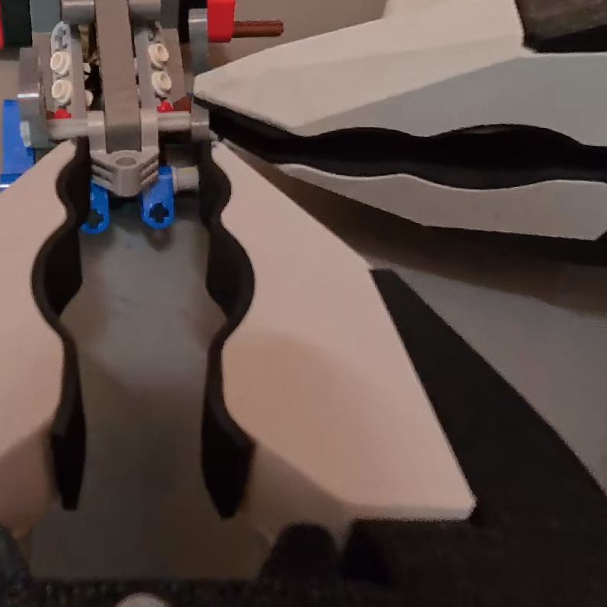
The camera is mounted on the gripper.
Operator: Depth to pixel x=308, y=70, please.
Options: 22 cm | 13 cm | 39 cm
Robot: 13 cm
Operator: When you look at this photo, can you tell me which of the two, pixel x=179, y=351 or pixel x=457, y=408, is positioned farther away from the camera that took it?
Options: pixel x=179, y=351 | pixel x=457, y=408
Robot: pixel x=179, y=351
Operator: What's the z-distance of pixel x=188, y=80 from the camera?
Options: 17 cm | 10 cm
Robot: 17 cm
Operator: What distance separates pixel x=135, y=27 from the camera?
Options: 26 cm | 93 cm | 14 cm | 49 cm
Robot: 14 cm
